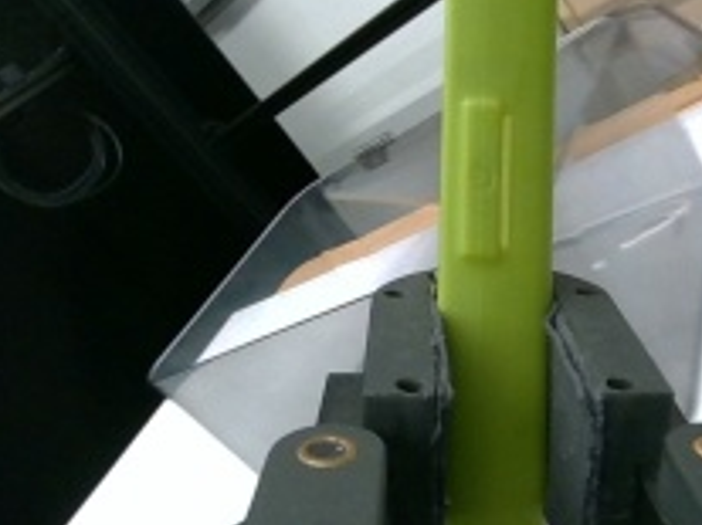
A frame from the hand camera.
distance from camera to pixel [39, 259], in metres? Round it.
I'd say 1.48m.
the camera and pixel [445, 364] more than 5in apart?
No.
